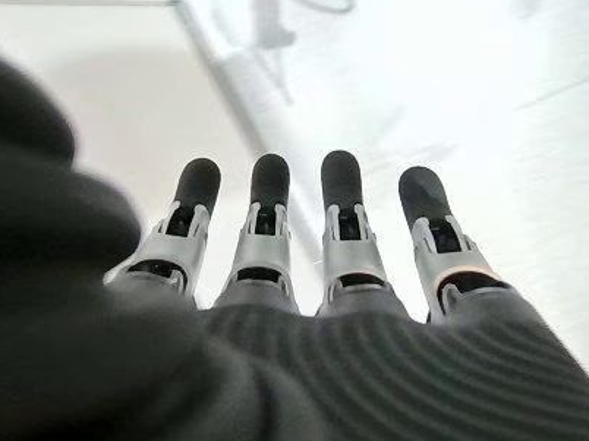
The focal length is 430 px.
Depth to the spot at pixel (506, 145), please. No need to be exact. Close to 51 cm.
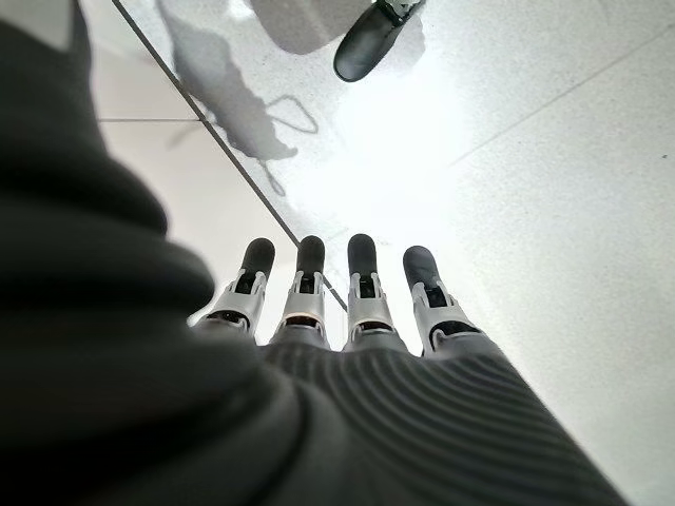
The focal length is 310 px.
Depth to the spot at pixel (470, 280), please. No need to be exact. Close to 59 cm.
